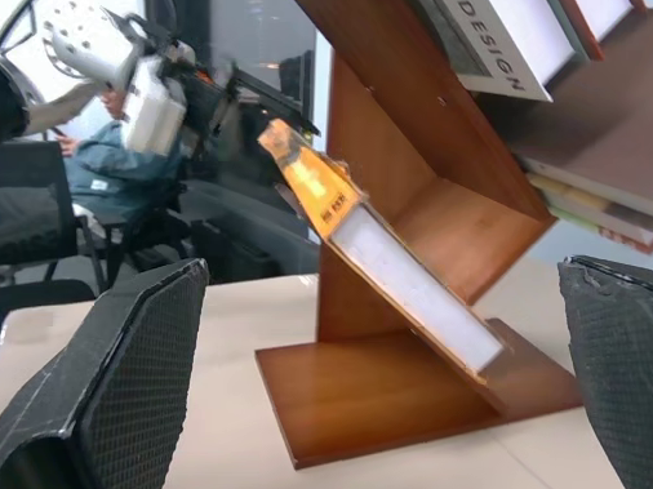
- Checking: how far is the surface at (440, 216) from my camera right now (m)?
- 0.490 m
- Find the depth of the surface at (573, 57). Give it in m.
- 0.286 m
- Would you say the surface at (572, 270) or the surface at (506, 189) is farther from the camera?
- The surface at (506, 189)
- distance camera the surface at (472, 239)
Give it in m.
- 0.440 m
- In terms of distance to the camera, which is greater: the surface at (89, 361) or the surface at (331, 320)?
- The surface at (331, 320)
